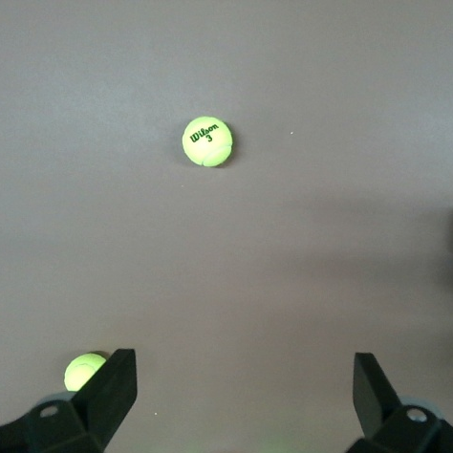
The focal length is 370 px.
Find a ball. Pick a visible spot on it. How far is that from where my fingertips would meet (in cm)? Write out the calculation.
Where the fingertips would meet: at (245, 373), depth ≈ 16.4 cm
Ball: at (206, 136), depth ≈ 49.3 cm
Forward = object depth - fingertip depth = 49.3 - 16.4 = 32.9 cm
Right of the fingertips ≈ -7.2 cm
Down from the fingertips ≈ -19.2 cm
Total distance = √(forward² + right² + down²) = √(32.9² + (-7.2)² + (-19.2)²) = 38.8 cm
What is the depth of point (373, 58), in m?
0.535
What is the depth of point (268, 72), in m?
0.536
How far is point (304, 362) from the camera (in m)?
0.634
